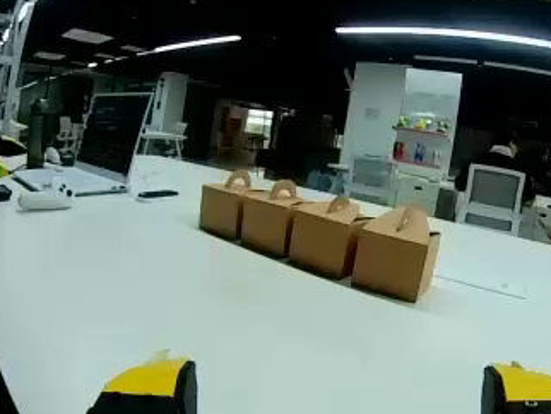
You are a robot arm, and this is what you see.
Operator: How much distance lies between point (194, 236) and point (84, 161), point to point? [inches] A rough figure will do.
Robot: About 26in.
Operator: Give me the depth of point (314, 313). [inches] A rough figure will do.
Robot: It's 15in away.
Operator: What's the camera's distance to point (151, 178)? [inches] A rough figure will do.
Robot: Approximately 46in.
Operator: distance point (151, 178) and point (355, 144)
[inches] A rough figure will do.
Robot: 191in
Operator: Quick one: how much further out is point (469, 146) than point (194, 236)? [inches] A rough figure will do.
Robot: About 155in.
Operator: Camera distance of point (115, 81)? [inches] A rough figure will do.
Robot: The depth is 229in.
